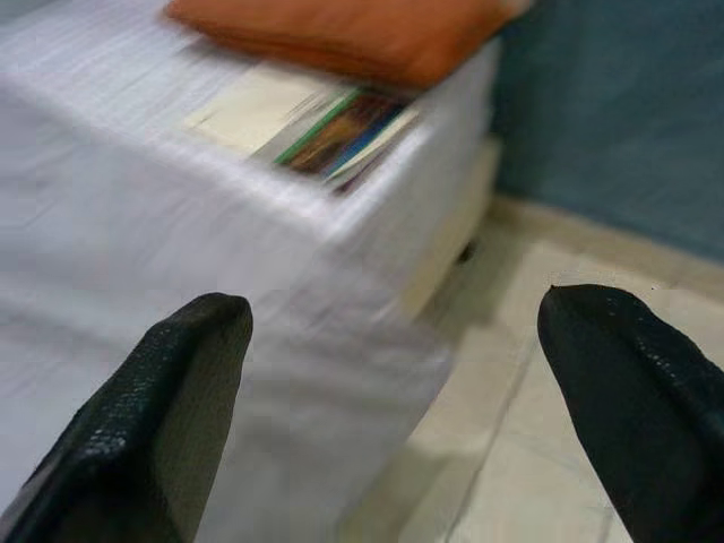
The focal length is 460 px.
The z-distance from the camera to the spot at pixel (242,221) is 482 mm.
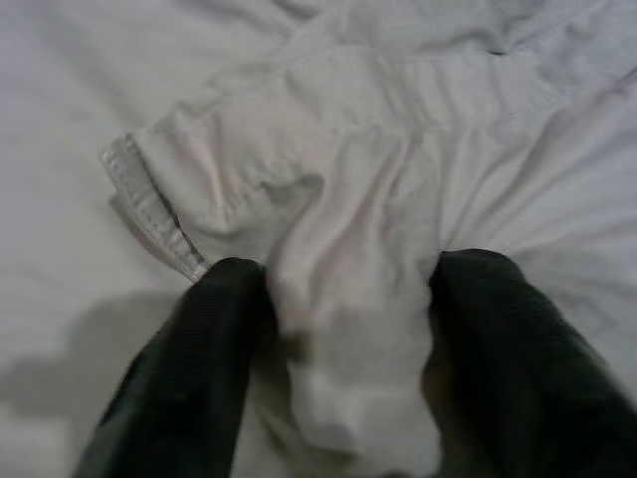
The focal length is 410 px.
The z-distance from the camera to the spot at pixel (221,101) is 109 mm.
